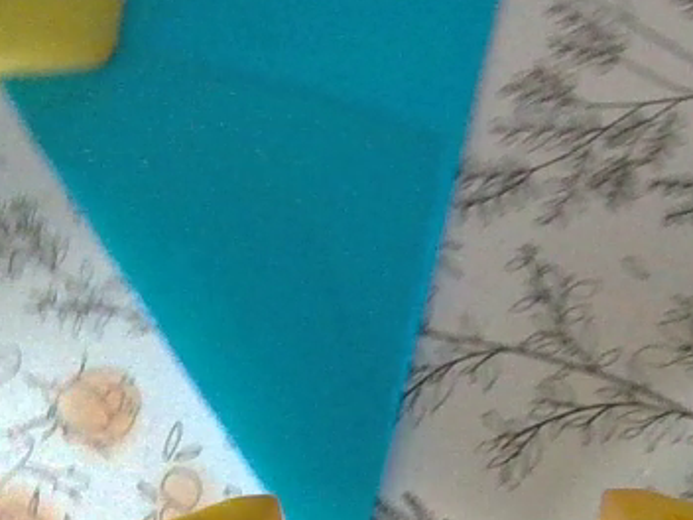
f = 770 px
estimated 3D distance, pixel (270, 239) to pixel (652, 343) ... 0.078 meters
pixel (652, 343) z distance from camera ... 0.147 meters
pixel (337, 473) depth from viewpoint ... 0.153 meters
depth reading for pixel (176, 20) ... 0.148 meters
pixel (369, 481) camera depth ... 0.155 meters
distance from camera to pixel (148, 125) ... 0.144 meters
